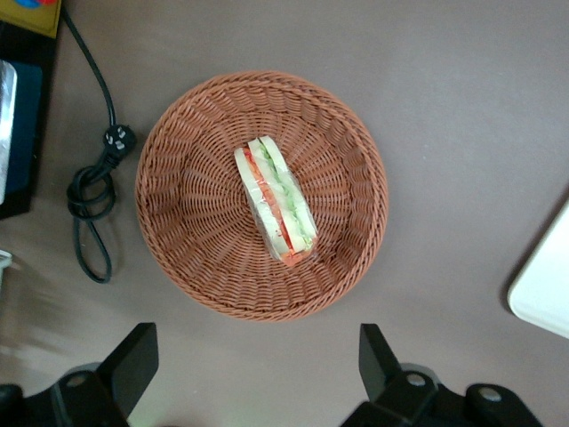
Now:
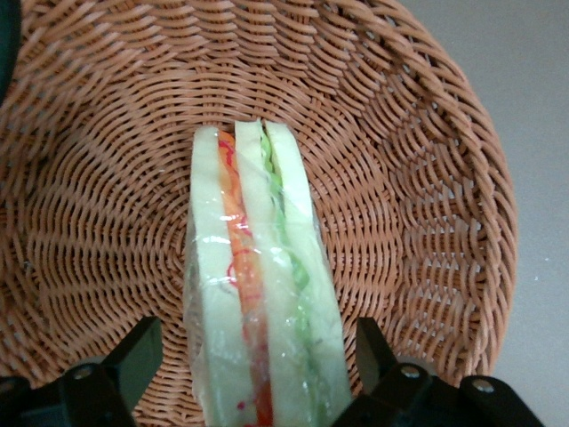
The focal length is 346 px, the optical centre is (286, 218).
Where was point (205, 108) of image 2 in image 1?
[234, 140]
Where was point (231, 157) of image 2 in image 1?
[251, 158]
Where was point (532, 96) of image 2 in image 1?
[386, 68]
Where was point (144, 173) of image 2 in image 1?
[219, 175]
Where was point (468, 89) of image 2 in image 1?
[331, 97]
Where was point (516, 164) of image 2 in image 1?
[390, 105]
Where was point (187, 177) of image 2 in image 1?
[237, 170]
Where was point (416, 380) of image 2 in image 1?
on the gripper
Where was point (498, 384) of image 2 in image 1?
on the gripper
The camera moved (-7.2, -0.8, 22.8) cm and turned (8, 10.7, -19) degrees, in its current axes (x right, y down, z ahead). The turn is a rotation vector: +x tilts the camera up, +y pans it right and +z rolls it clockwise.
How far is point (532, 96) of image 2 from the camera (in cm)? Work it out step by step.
In image 1: (386, 68)
Lens distortion: small
Without the rotation = (386, 68) rotated by (-8, -10.7, 19) degrees = (349, 153)
Disparity in x = 349 - 532 = -183 px
Pixels from centre = 349 - 286 = 63 px
Depth = (focal length × move right - pixels from centre × move ahead) / disparity = (346 × (-7.2) - 63 × 22.8) / (-183) = (-2491.2 - 1436.4) / (-183) = -3927.6 / (-183) = 21.5 cm
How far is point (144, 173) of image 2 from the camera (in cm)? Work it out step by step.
In image 1: (219, 175)
Lens distortion: small
Without the rotation = (219, 175) rotated by (-8, -10.7, 19) degrees = (162, 191)
Disparity in x = 162 - 144 = 18 px
Pixels from centre = 162 - 286 = -124 px
Depth = (focal length × move right - pixels from centre × move ahead) / disparity = (346 × (-7.2) - (-124) × 22.8) / 18 = (-2491.2 - (-2827.2)) / 18 = 336 / 18 = 18.7 cm
